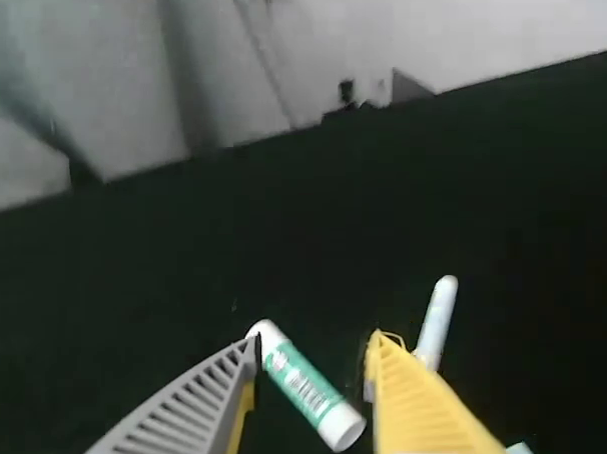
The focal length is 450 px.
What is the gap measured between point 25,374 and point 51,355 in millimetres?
18

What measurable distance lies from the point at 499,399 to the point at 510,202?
16.8 cm

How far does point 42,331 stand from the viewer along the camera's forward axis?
31.5 centimetres

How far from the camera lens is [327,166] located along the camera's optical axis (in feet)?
1.38

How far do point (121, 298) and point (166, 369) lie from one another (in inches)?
2.99

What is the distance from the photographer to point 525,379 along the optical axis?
0.26m

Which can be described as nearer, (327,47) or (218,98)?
(218,98)

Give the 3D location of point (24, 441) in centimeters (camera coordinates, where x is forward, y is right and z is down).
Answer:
(25.9, -16.1, 12.4)

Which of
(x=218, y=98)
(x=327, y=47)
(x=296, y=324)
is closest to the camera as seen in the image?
(x=296, y=324)

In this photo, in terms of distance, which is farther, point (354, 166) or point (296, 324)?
point (354, 166)

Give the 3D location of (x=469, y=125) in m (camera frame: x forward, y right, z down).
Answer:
(0.446, 0.159, -0.098)

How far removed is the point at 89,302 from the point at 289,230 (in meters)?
0.16

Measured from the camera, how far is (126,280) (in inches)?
13.46

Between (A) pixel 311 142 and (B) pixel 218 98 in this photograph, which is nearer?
(A) pixel 311 142

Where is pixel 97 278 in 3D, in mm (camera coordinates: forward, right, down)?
(346, -158, 40)

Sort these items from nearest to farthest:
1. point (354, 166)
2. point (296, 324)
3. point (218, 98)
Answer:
point (296, 324) < point (354, 166) < point (218, 98)

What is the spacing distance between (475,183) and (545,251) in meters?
0.08

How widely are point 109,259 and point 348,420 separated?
22.6cm

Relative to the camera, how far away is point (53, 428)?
0.26 meters

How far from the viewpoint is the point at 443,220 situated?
1.161 ft

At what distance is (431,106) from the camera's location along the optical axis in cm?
47.7

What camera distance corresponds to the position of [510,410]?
0.802 feet

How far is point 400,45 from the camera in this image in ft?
4.70
